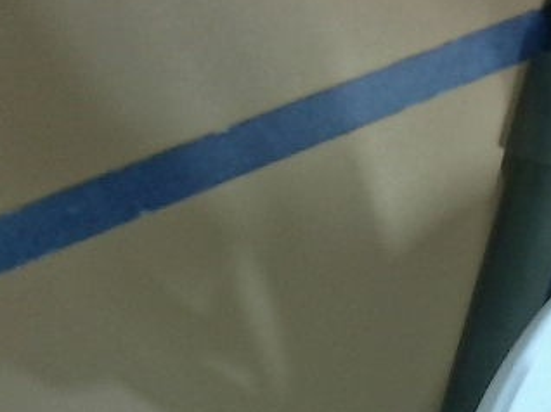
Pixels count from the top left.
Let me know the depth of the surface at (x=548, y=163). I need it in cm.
around 16.4 cm
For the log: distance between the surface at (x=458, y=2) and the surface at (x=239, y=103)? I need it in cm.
around 5.0 cm
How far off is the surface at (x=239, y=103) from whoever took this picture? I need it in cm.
around 15.3 cm
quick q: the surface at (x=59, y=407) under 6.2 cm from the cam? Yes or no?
no
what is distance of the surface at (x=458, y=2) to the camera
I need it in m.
around 0.164 m
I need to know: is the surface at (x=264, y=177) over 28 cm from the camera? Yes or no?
no
